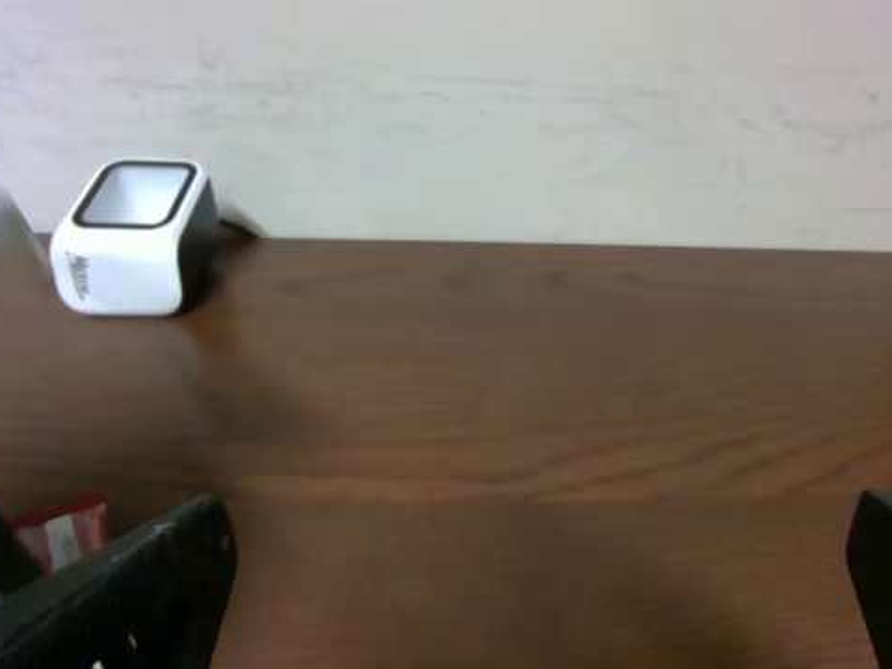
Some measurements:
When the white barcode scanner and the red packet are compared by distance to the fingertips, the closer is the red packet.
